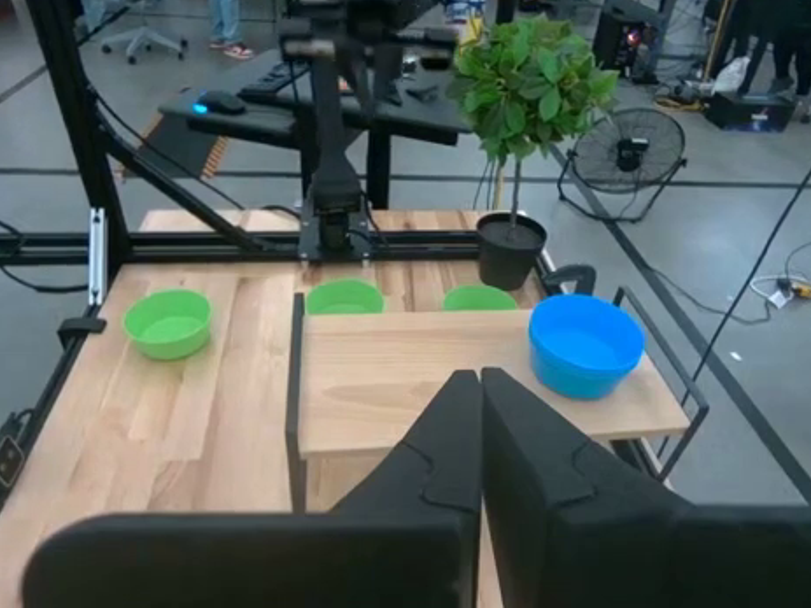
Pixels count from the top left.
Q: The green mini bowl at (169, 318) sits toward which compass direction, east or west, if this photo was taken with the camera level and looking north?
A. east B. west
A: B
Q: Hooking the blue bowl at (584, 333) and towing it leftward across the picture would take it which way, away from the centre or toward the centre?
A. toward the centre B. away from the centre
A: A
